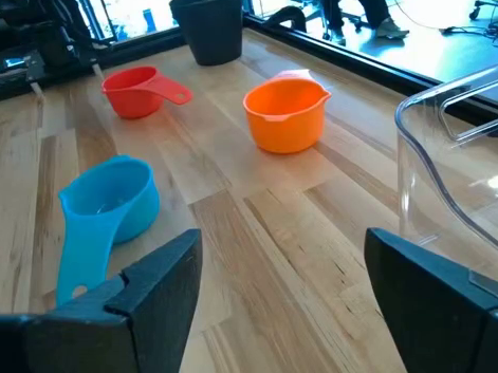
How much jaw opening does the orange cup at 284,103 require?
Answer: around 74 mm
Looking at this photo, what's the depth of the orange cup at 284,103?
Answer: around 366 mm
